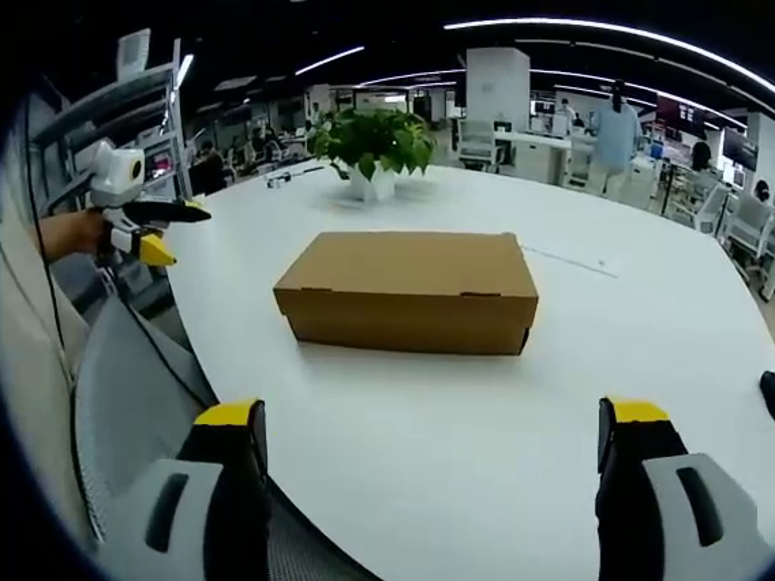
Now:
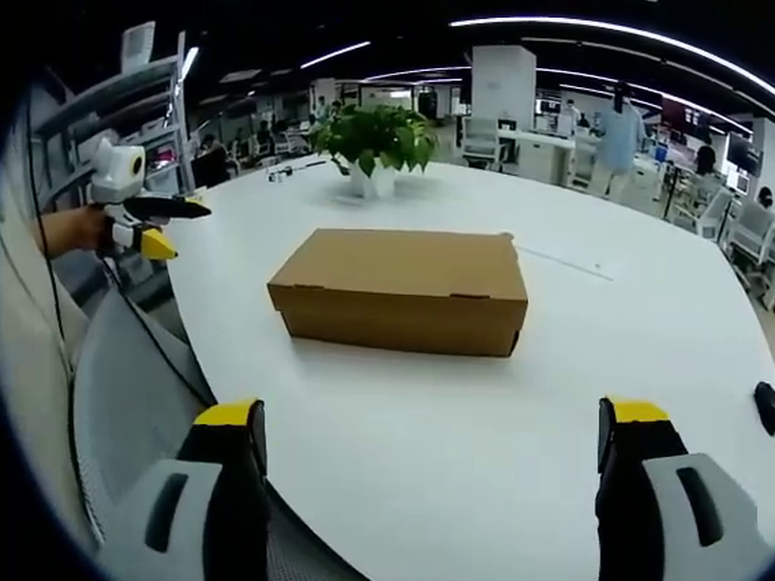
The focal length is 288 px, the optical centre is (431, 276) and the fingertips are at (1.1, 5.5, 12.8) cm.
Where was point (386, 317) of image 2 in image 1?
[395, 318]
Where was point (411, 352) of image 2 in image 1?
[418, 353]
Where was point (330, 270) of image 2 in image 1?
[337, 273]
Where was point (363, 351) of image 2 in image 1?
[370, 353]
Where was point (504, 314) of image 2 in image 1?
[514, 312]
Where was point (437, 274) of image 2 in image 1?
[444, 274]
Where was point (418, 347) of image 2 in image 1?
[426, 347]
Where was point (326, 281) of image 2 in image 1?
[334, 284]
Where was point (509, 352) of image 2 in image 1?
[519, 350]
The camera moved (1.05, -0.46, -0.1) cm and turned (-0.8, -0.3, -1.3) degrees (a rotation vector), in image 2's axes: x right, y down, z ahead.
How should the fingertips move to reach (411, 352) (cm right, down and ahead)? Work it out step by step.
Same point in image 1: (418, 353)
Lens distortion: small
Without the rotation = (418, 353) rotated by (0.8, 0.3, 1.3) degrees = (418, 348)
Parallax in x = 418 - 411 = 7 px, too small to triangulate
Depth ≈ 34.2 cm
Right of the camera ≈ -2.4 cm
Down from the camera ≈ 9.2 cm
Offset = (right, down, depth) - fingertips = (-2.4, 9.2, 34.2) - (1.1, 5.5, 12.8) = (-3.5, 3.7, 21.4) cm
Would closing now pinch that exact spot? no
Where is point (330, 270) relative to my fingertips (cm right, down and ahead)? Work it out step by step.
Same point in image 1: (337, 273)
Lens distortion: small
Without the rotation = (337, 273) rotated by (0.8, 0.3, 1.3) degrees = (339, 267)
Parallax in x = 339 - 330 = 9 px, too small to triangulate
Depth ≈ 32.7 cm
Right of the camera ≈ -11.9 cm
Down from the camera ≈ -0.7 cm
Offset = (right, down, depth) - fingertips = (-11.9, -0.7, 32.7) - (1.1, 5.5, 12.8) = (-13.0, -6.2, 19.9) cm
Would closing now pinch that exact spot? no
